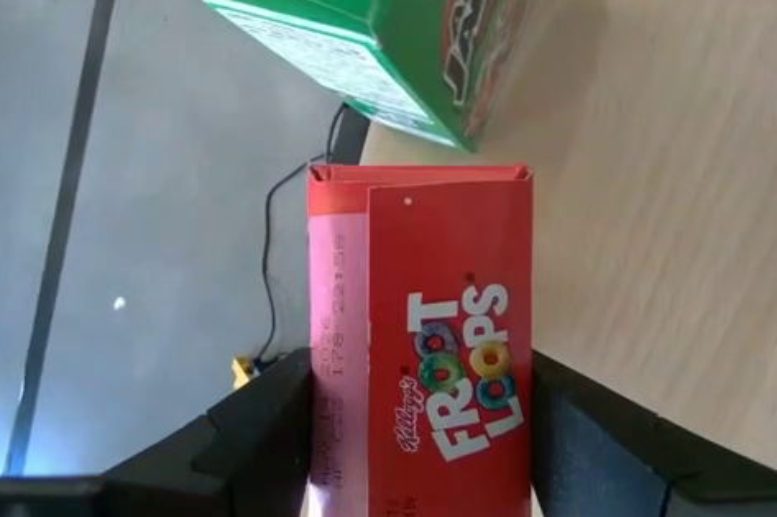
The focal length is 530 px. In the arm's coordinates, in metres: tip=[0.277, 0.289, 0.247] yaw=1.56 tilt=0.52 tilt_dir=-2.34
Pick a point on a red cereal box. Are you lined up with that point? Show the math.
Red cereal box: pixel (419, 360)
Spot straight below the gripper: (422, 375)
Offset right in the image ≈ 0.006 m
Offset up in the image ≈ 0.006 m
Image right, in the arm's axes = (cos(yaw), sin(yaw)) = (cos(1.56), sin(1.56)) = (0.011, 1.000)
Image up, in the arm's axes = (-sin(yaw), cos(yaw)) = (-1.000, 0.011)
Move = offset right × image right + offset up × image up = 0.006 × (0.011, 1.000) + 0.006 × (-1.000, 0.011) = (-0.006, 0.006) m
Goal = tip + move = (0.277, 0.289) + (-0.006, 0.006) = (0.271, 0.295) m
Distance to move = √((-0.006)² + 0.006²) = 0.008 m
Lined up (within 0.02 m)? 0.008 < 0.02, so yes
